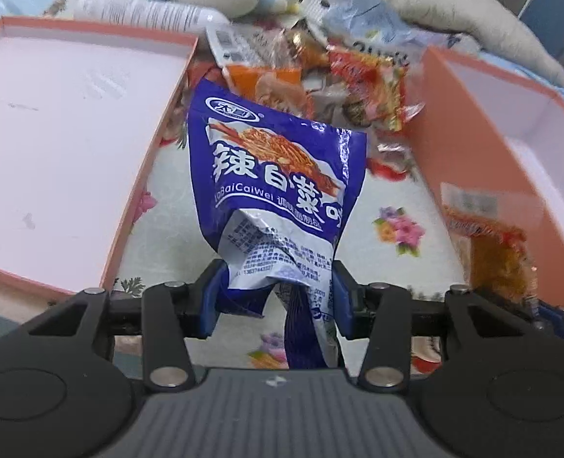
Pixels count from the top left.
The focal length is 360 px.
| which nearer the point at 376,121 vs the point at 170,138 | the point at 170,138 |
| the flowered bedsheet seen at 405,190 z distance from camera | 15.4 inches |
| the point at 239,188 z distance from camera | 5.9 inches |
